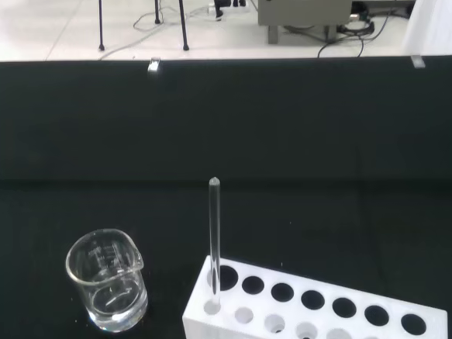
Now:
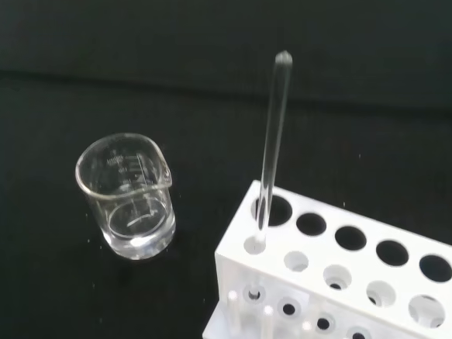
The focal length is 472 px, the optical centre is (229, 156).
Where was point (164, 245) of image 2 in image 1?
[140, 317]
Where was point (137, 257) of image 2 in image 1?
[118, 330]
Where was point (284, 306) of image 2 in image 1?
out of view
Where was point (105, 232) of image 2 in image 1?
[90, 311]
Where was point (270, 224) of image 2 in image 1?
[221, 289]
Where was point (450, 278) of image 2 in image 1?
[354, 313]
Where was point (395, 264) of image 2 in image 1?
[315, 308]
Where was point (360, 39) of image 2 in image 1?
[283, 126]
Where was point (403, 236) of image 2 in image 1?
[320, 286]
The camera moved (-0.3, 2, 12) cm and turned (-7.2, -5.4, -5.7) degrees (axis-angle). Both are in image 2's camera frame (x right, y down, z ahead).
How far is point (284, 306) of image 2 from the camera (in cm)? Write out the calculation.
In image 1: out of view, so can't triangulate
Depth by eye ≈ 38.8 cm
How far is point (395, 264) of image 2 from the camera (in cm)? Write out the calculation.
In image 1: (315, 308)
Lens distortion: small
With the camera's turn undone = (315, 308) rotated by (7.2, 5.4, 5.7) degrees = (346, 257)
Disparity in x = 346 - 395 = -49 px
Pixels from centre = 346 - 229 = 117 px
Depth = (focal length · move right - pixels from centre · move ahead) / disparity = (472 · (-0.3) - 117 · 12) / (-49) = (-141.6 - 1404) / (-49) = -1545.6 / (-49) = 31.5 cm
